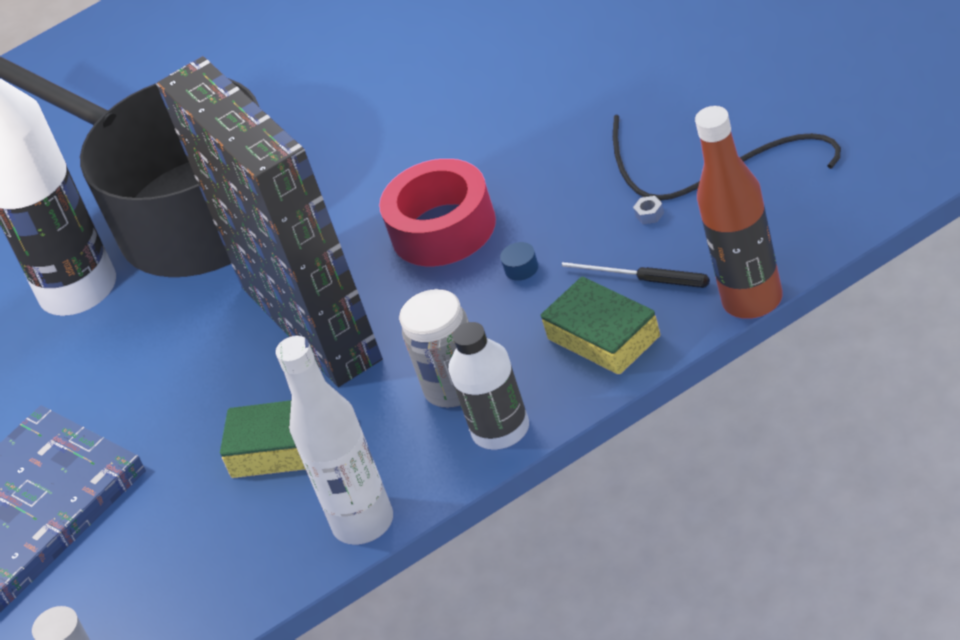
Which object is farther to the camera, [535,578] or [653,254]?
[535,578]

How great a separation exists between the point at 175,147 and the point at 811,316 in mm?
1273

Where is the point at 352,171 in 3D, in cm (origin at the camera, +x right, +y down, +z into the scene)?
(-13.8, -16.1, 271.3)

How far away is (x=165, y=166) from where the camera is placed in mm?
2778

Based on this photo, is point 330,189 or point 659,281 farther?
point 330,189

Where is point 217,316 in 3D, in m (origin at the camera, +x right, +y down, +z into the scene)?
(-0.273, -0.004, 2.595)

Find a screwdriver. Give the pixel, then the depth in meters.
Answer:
(655,275), 2.464 meters

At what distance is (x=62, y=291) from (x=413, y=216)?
378 millimetres

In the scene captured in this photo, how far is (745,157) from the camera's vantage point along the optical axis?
2.569 m

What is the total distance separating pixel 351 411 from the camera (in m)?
2.241

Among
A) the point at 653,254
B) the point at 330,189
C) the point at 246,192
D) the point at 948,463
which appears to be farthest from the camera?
the point at 948,463

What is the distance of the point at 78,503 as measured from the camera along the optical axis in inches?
94.99

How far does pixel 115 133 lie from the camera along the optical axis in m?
2.716

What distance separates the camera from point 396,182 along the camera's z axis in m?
2.605

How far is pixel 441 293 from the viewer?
237.7 centimetres

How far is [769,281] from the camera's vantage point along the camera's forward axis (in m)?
2.385

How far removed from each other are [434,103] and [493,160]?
13.4 cm

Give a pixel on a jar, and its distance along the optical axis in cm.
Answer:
(433, 342), 235.5 cm

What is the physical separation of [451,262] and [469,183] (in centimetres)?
8.4
